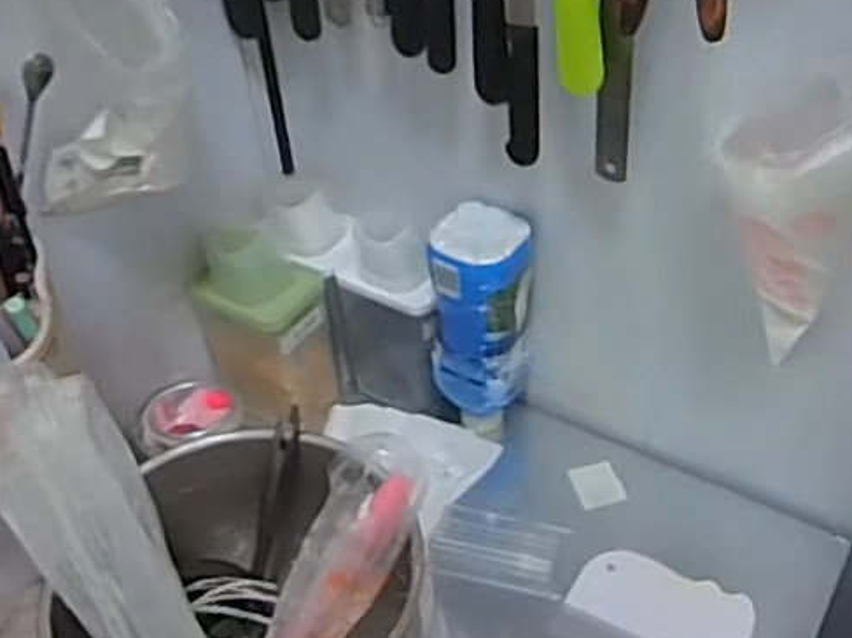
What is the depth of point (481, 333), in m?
0.88
